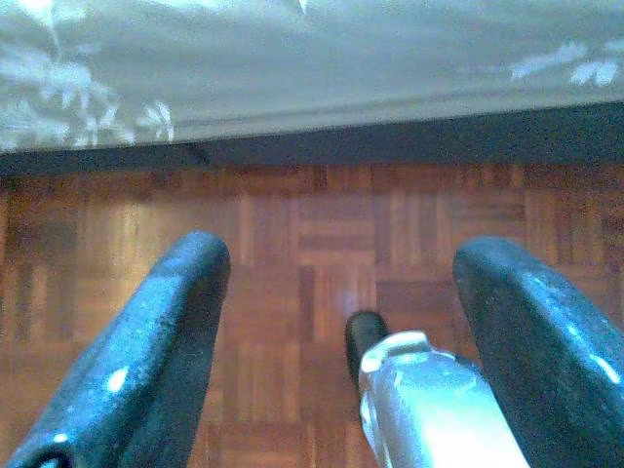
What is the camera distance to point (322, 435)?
2.181 feet

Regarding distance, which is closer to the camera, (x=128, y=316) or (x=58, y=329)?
(x=128, y=316)

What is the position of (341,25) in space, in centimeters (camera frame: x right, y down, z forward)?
(2.0, -15.6, 29.1)

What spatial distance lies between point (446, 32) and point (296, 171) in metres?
0.438

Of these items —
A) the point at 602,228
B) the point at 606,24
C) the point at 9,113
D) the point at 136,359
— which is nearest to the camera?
the point at 136,359

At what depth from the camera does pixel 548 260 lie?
0.648 meters

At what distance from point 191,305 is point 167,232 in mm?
699

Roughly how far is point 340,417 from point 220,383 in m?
0.218

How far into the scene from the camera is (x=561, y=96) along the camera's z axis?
34.8 cm

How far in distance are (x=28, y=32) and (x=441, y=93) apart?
14.14 inches

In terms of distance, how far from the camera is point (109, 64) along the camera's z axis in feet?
1.127

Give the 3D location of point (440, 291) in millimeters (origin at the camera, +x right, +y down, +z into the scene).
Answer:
(210, 95, 661)

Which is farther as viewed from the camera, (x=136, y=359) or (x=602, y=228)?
(x=602, y=228)

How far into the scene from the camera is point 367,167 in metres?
0.687

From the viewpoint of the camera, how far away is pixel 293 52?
310 mm

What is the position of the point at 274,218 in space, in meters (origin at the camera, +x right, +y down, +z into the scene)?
(-0.074, -0.028, 0.703)

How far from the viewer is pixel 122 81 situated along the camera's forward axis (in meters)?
0.361

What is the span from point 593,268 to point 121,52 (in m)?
0.727

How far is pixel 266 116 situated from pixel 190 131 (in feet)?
0.331

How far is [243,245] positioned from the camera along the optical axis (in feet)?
2.318

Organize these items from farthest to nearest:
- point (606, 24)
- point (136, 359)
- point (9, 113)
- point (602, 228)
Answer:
point (602, 228), point (9, 113), point (606, 24), point (136, 359)

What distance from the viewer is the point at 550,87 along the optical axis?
13.15 inches

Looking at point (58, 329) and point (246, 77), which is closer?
point (246, 77)
